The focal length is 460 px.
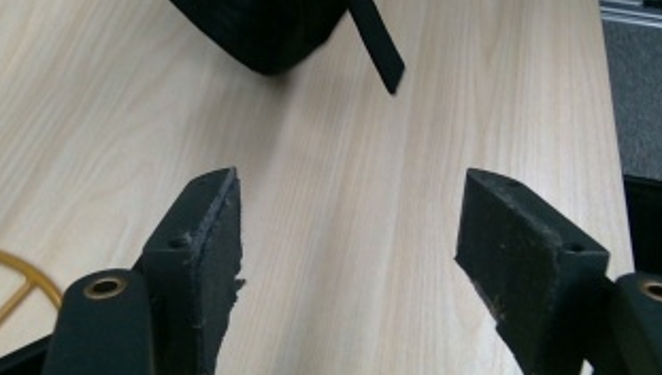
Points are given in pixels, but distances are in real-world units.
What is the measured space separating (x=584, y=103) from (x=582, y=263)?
0.218m

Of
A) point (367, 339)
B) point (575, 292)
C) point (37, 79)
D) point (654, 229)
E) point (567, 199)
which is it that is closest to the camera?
point (575, 292)

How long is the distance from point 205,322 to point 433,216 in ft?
0.531

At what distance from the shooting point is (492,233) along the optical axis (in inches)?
3.52

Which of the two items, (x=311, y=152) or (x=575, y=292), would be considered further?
(x=311, y=152)

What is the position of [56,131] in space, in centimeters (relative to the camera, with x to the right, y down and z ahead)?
(-14.8, -3.0, 24.0)

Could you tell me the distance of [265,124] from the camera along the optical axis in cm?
24.5

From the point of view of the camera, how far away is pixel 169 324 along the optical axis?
7.3 cm

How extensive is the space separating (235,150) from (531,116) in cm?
15.8

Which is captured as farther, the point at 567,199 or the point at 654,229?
the point at 654,229

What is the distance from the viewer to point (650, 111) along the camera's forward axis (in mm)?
1075

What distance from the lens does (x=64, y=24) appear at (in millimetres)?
279

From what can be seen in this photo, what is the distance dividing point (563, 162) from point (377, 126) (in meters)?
0.095

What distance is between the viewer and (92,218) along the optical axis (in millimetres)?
217

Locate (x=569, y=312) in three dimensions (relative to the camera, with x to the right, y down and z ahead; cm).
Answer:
(3.7, 1.9, 7.4)

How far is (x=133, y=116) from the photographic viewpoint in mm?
246

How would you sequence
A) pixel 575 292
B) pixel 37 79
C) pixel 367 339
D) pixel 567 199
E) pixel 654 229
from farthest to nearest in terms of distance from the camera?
pixel 654 229
pixel 37 79
pixel 567 199
pixel 367 339
pixel 575 292

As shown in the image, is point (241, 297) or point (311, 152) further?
point (311, 152)

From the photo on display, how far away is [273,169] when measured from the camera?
0.760ft

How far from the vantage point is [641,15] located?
3.985ft

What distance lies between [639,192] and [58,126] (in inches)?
17.95

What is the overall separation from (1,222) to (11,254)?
2.1 centimetres

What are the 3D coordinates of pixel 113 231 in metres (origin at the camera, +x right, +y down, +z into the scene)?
(-0.103, 0.021, 0.214)
